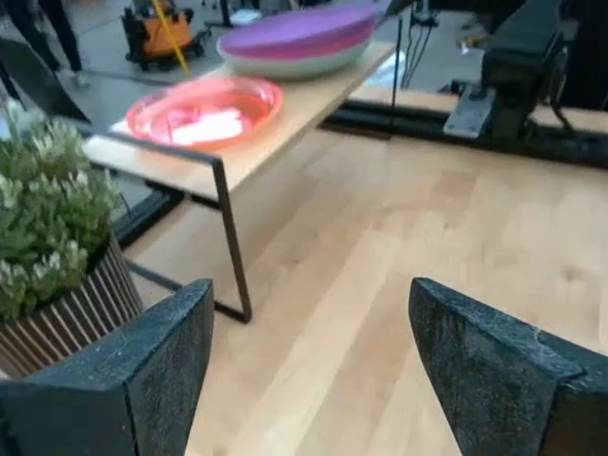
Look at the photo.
Tell me which of the point at (x=279, y=99) and the point at (x=98, y=247) is more distant from the lens. Reply in plain English.
Looks like the point at (x=279, y=99).
Which is more close to camera, the point at (x=438, y=297) or the point at (x=286, y=44)? Reply in plain English.
I'd say the point at (x=438, y=297).
Is the point at (x=118, y=233) farther from the camera than the point at (x=427, y=316), or is it the other way around? Reply in plain English.
My answer is the point at (x=118, y=233).
How far does the camera sit from the point at (x=351, y=42)? Reply in plain English.
450 millimeters or so.
Next, the distance between the point at (x=438, y=297) and the point at (x=118, y=233). Reply in plain English.
Looks like 472 millimeters.
Report the point-to-point distance between the point at (x=279, y=99) and the point at (x=427, y=316). Reply in plain English.
About 351 millimeters.
